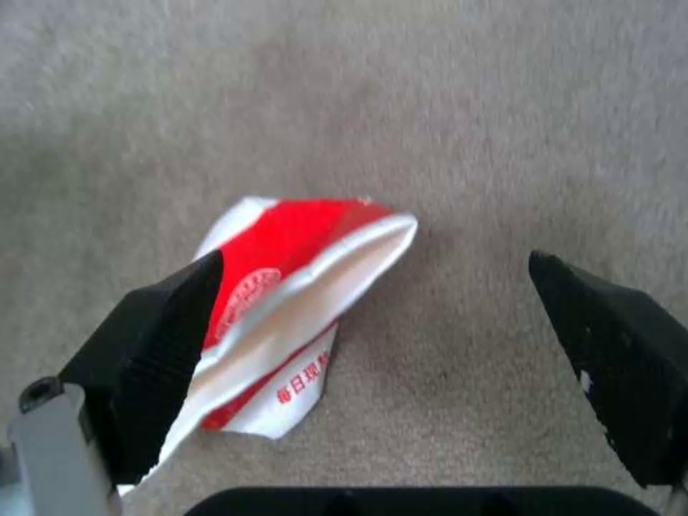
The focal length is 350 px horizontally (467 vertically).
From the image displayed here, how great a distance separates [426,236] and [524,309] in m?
0.06

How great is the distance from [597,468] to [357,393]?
4.90 inches

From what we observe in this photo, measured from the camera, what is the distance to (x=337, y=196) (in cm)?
21.7

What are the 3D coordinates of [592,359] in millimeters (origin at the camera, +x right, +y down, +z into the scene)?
(65, 20, 91)

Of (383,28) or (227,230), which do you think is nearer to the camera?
(227,230)

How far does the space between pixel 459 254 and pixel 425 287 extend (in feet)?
0.08

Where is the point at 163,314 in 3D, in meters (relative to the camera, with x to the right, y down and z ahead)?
(-0.045, 0.011, 0.086)

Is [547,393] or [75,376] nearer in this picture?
[75,376]

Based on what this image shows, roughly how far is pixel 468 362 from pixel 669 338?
0.12 m

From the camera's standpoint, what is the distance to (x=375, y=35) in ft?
0.79

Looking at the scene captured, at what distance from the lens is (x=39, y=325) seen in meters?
0.24

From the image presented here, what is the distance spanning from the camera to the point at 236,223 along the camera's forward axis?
18.9 cm

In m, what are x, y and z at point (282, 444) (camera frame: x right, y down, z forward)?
(-0.035, 0.081, 0.199)

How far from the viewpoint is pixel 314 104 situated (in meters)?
0.24

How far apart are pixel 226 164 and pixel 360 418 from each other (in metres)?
0.15

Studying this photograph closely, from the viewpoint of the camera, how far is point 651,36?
0.686 ft

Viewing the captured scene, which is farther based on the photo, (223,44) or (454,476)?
(223,44)

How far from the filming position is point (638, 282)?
184mm

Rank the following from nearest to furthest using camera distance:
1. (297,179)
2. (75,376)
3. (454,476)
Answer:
1. (75,376)
2. (454,476)
3. (297,179)

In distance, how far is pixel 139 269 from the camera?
0.23m

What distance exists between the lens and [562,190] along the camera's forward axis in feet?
0.66

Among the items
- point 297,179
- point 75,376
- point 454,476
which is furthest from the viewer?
point 297,179

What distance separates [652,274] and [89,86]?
1.284ft
